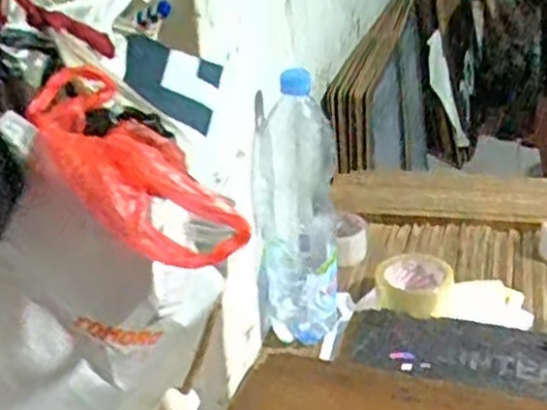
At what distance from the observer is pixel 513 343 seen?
919mm

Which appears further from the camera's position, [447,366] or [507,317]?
[507,317]

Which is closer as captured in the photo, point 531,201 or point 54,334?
point 54,334

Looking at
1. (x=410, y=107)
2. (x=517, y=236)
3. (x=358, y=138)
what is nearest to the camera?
(x=517, y=236)

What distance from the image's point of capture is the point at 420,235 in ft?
3.959

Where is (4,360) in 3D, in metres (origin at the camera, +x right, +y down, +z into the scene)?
(-0.142, 0.082, 0.413)

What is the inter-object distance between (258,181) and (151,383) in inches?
10.09

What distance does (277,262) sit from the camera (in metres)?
0.941

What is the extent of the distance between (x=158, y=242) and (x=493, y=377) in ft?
1.984

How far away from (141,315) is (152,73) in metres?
0.161

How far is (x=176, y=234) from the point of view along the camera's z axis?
1.438 ft

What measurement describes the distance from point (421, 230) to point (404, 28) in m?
1.656

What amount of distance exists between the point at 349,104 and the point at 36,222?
158.1 centimetres

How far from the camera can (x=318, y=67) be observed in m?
2.149

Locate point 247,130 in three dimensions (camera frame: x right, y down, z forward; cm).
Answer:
(-2.8, -8.1, 83.6)

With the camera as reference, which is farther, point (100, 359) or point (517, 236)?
point (517, 236)

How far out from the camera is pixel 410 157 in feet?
8.456

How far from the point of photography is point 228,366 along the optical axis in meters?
0.867

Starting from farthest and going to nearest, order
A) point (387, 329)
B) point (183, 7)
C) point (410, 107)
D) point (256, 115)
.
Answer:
point (410, 107) → point (387, 329) → point (256, 115) → point (183, 7)

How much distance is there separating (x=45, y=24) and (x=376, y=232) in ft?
2.896

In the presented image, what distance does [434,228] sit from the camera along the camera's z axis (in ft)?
3.978

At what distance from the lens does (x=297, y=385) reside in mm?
865

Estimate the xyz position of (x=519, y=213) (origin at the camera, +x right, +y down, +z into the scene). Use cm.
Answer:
(39.9, 1.3, 124.4)
